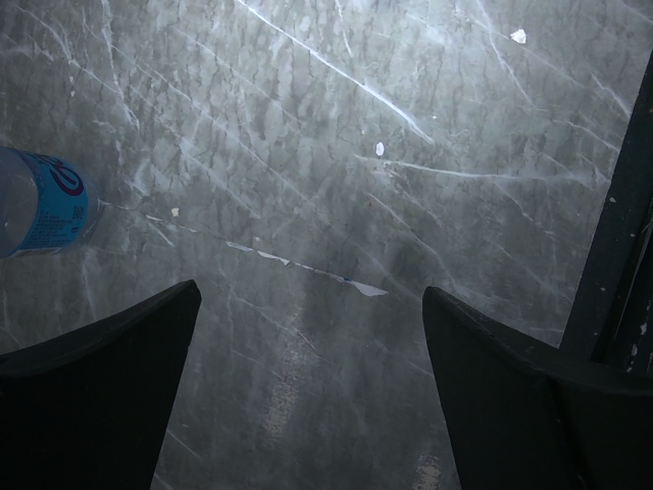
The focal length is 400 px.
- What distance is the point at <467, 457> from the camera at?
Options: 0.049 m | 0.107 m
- 0.107 m
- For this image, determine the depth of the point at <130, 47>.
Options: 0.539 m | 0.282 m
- 0.282 m
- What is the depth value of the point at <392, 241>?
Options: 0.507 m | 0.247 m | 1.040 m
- 0.247 m
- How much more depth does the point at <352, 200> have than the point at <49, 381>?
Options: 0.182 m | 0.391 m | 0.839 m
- 0.182 m
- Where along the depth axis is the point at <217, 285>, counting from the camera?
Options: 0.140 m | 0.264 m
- 0.264 m
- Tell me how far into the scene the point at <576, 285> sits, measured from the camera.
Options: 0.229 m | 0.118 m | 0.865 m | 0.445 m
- 0.229 m
